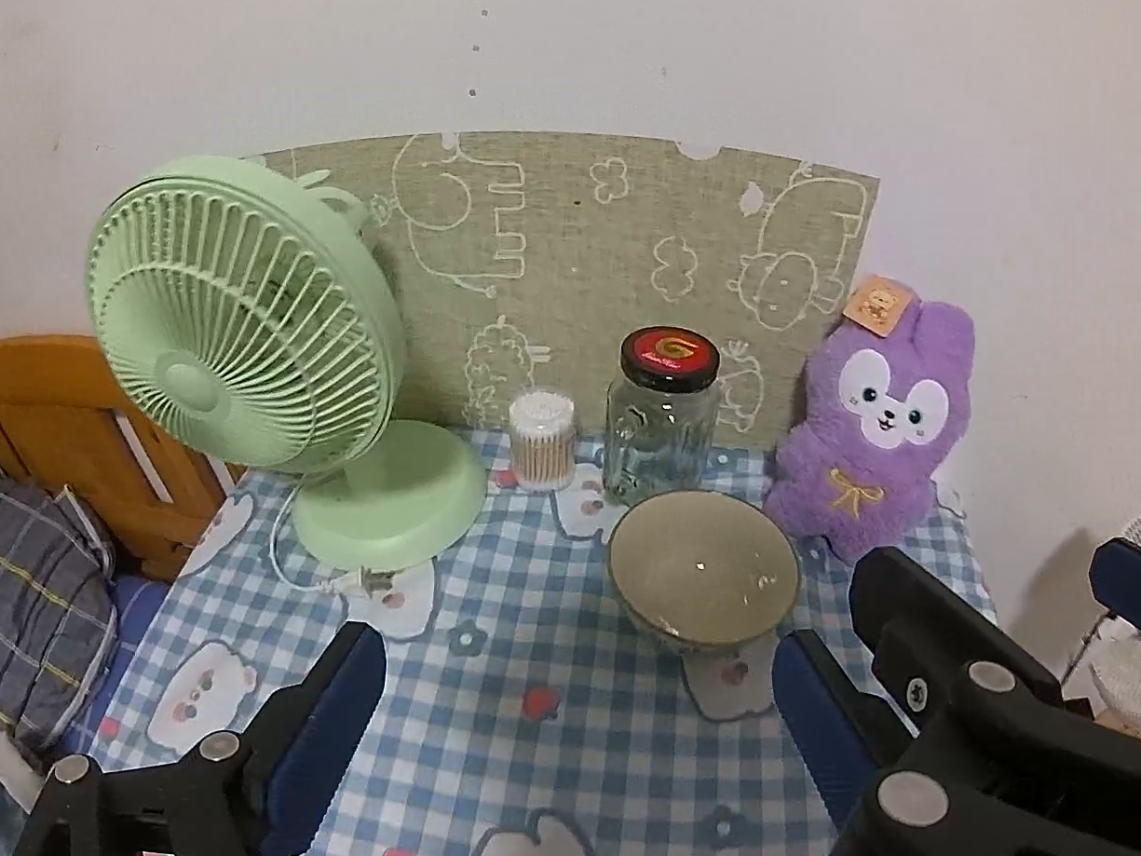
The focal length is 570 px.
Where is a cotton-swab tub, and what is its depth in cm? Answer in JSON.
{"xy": [541, 441], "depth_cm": 45.3}
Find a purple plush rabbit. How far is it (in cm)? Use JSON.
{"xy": [885, 430], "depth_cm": 37.7}
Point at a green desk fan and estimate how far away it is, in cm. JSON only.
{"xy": [241, 345], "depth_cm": 23.1}
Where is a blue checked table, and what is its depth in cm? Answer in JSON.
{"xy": [474, 663], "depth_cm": 37.4}
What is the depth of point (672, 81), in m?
0.320
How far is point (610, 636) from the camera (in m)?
0.391
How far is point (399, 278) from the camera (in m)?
0.450
